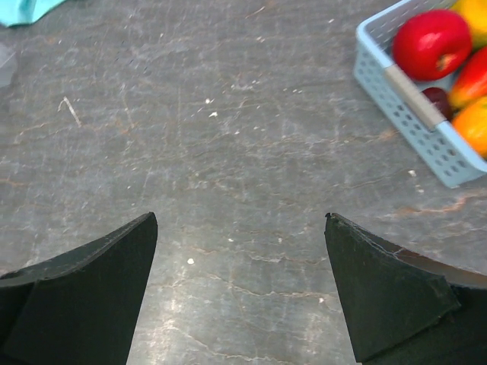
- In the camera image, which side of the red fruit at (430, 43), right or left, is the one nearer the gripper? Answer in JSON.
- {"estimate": "left"}
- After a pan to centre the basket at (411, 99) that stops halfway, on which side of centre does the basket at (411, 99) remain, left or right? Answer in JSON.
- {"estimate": "right"}
